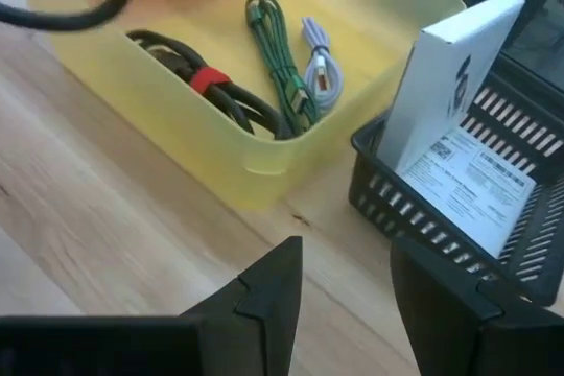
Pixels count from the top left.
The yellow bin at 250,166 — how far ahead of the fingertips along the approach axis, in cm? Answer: 4.0 cm.
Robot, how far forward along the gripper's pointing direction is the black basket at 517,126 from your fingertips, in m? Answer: 0.154 m.
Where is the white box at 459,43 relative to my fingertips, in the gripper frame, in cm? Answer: Right 5.0 cm / up 6.4 cm / forward 6.1 cm.
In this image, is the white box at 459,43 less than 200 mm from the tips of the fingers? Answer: Yes.
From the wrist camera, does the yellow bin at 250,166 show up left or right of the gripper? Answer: Left.
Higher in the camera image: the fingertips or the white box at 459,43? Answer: The white box at 459,43.
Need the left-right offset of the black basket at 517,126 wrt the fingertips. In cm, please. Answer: Right 13.8 cm.
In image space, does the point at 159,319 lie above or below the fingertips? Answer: Below.
